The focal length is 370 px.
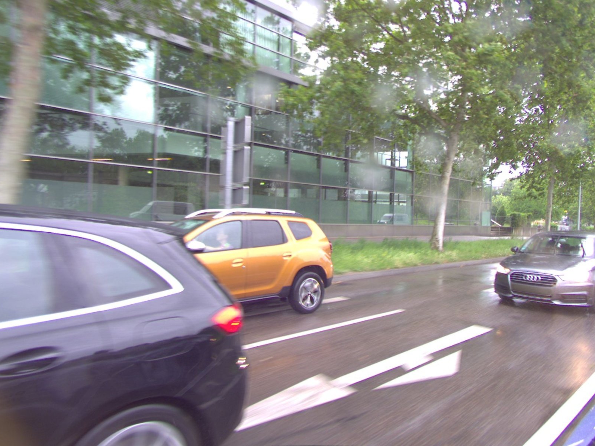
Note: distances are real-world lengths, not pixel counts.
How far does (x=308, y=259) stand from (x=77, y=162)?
1373cm

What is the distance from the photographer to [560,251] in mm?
6809

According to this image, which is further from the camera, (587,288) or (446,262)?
(446,262)

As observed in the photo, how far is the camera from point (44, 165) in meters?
15.1

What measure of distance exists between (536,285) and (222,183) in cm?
807

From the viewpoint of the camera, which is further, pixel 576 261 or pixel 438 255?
pixel 438 255

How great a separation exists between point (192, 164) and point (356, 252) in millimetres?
17165

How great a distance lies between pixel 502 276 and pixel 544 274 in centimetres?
72

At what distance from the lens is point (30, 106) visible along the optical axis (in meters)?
6.98

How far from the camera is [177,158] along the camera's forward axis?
28.6m

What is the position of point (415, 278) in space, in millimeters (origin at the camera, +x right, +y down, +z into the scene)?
(3228, 1471, 9940)

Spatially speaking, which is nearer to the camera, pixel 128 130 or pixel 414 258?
pixel 414 258

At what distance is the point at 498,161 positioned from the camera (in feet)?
79.8

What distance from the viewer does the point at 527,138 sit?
71.7 ft

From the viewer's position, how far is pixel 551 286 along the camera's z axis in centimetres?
623

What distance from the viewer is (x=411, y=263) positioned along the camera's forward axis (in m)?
12.1

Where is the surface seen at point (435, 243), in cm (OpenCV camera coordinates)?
(630, 90, 1650)

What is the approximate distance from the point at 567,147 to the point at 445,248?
11876mm

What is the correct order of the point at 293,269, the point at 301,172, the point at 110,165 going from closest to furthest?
the point at 293,269
the point at 110,165
the point at 301,172

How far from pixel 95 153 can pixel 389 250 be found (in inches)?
512

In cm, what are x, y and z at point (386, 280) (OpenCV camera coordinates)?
(247, 153, 1016)

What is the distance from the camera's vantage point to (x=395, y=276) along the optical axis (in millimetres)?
10625

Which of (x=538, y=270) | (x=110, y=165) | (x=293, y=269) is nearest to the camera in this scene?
(x=293, y=269)
